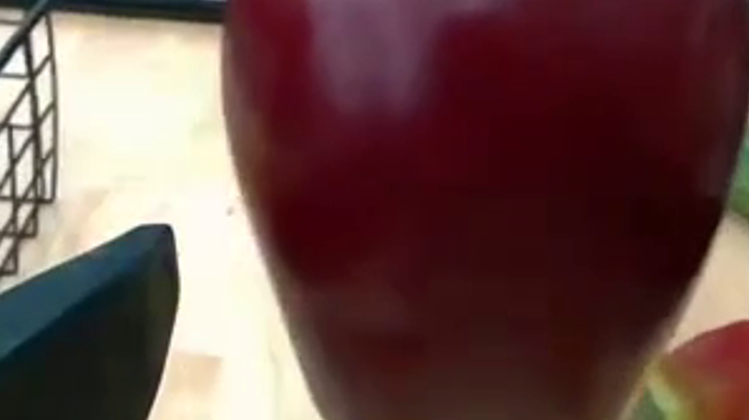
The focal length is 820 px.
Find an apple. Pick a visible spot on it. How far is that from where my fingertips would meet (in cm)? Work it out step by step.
Where the fingertips would meet: pixel (468, 276), depth ≈ 11.0 cm
Apple: pixel (491, 152), depth ≈ 8.5 cm
Ahead = object depth − fingertip depth = 8.5 − 11.0 = -2.5 cm
Right of the fingertips ≈ 0.0 cm
Down from the fingertips ≈ -1.7 cm
Total distance = √(ahead² + right² + down²) = √((-2.5)² + 0.0² + (-1.7)²) = 3.0 cm
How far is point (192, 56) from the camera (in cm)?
54.8
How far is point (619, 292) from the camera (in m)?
0.095
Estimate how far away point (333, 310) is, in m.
0.099
